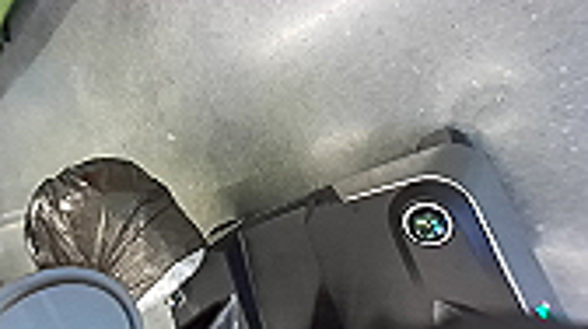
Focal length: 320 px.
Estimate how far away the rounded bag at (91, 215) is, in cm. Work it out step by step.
True size ≈ 26.9 cm
Opposite edges: (58, 175), (149, 286)
Size in pixels = √((149 - 58)² + (286 - 175)²) = 144 px
Depth = focal length · true size / size in pixels = 320 · 26.9 / 144 = 59.8 cm
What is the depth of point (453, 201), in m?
0.352
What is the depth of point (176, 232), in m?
0.600
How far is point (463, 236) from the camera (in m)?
0.351
